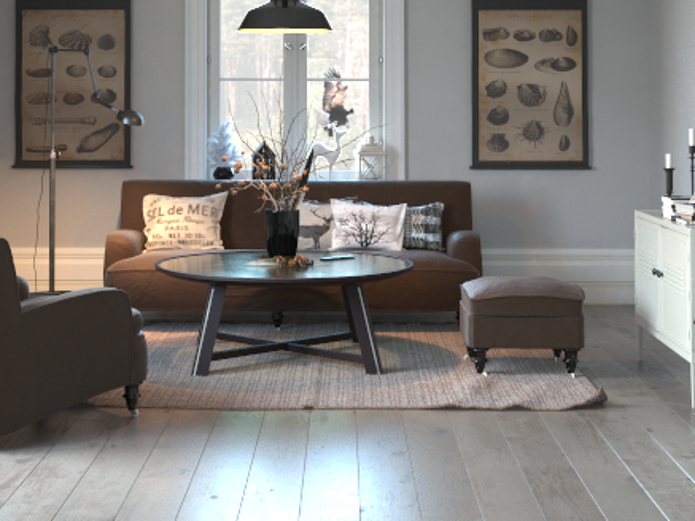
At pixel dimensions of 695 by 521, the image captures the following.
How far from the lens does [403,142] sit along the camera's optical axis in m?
9.16

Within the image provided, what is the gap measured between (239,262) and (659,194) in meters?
3.11

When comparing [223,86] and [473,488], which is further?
[223,86]

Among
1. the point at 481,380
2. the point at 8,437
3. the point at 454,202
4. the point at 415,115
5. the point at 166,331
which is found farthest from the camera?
the point at 415,115

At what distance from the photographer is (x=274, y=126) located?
9226 millimetres

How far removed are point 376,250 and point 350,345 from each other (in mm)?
916

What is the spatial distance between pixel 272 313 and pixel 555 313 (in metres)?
2.00

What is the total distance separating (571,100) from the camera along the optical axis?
9.13 meters

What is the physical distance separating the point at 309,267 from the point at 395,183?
180cm

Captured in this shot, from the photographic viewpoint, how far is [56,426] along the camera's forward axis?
18.9 ft

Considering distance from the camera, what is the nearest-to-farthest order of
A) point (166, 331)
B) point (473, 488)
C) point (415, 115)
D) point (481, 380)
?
point (473, 488) < point (481, 380) < point (166, 331) < point (415, 115)

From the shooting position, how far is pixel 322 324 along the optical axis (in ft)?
27.1

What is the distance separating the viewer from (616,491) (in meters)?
4.84

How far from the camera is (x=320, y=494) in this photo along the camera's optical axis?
4788mm

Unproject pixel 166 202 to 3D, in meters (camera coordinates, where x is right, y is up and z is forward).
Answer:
(-1.09, 0.35, 8.47)

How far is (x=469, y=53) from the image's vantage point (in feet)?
30.0

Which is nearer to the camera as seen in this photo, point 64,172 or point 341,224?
point 341,224

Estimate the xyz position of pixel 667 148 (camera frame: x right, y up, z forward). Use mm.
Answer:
(1959, 692, 8700)

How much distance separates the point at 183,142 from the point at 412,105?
4.98 ft

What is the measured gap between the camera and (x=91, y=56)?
29.8ft

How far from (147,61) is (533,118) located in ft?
8.35

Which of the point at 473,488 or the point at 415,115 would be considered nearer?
the point at 473,488

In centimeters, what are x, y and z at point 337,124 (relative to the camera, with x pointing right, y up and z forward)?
(-6, 89, 922)
